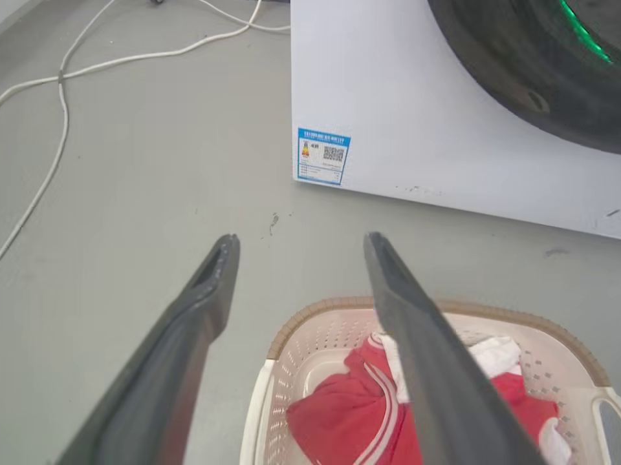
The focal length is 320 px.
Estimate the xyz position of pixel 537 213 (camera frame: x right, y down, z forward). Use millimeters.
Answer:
(335, -28, 463)

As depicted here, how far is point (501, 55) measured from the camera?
0.24 meters

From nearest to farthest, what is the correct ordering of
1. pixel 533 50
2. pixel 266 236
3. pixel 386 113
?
1. pixel 533 50
2. pixel 386 113
3. pixel 266 236

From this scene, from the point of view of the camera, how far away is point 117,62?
71.0cm

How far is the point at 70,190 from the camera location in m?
0.55

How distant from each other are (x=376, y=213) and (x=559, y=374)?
0.31m

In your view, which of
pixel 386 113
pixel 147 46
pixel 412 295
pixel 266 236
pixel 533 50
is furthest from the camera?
pixel 147 46

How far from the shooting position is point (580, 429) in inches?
11.11

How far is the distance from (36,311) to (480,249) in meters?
0.67

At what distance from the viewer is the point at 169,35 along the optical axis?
0.76 metres

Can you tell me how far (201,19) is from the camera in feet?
2.62

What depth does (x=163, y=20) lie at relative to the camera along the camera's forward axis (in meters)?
0.80

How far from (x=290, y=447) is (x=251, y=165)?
0.43m

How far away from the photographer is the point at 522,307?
1.485ft

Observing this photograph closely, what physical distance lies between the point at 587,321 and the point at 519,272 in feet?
0.36

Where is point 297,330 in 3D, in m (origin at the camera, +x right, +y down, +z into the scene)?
(-0.012, 0.088, 0.290)

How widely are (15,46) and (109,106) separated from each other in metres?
0.40

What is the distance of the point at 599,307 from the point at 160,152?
76.1cm

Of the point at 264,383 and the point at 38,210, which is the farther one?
the point at 38,210

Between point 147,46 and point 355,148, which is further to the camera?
point 147,46

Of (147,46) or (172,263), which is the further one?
(147,46)

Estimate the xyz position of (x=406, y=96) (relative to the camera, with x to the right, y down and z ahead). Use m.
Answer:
(0.102, -0.145, 0.332)

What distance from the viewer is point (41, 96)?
2.157 ft
